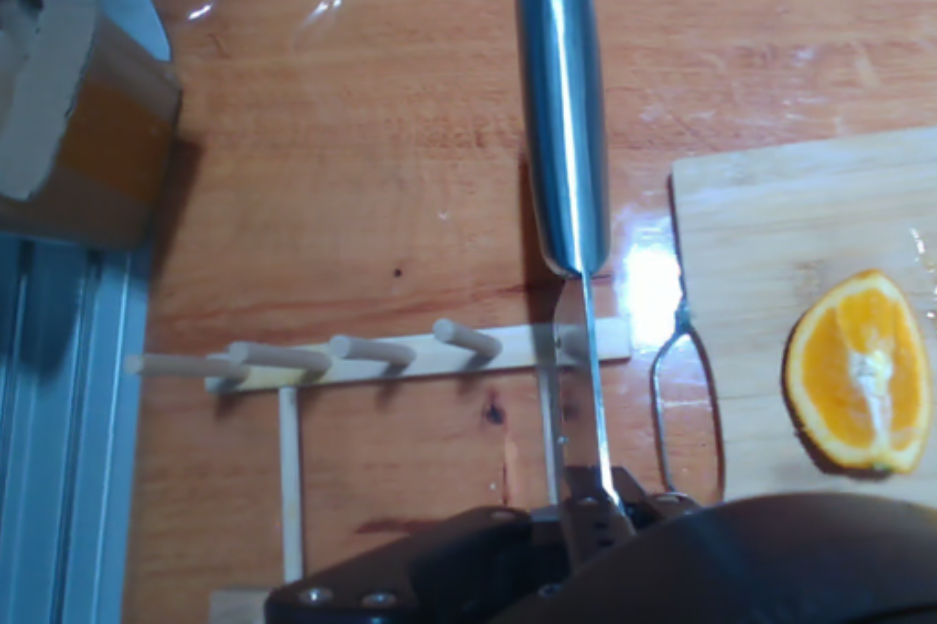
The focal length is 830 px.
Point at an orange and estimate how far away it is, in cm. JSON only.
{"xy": [857, 359], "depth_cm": 32.7}
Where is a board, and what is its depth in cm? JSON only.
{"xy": [804, 213], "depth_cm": 37.0}
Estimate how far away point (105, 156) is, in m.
0.404
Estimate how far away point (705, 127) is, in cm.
40.2
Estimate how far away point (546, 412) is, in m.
0.396
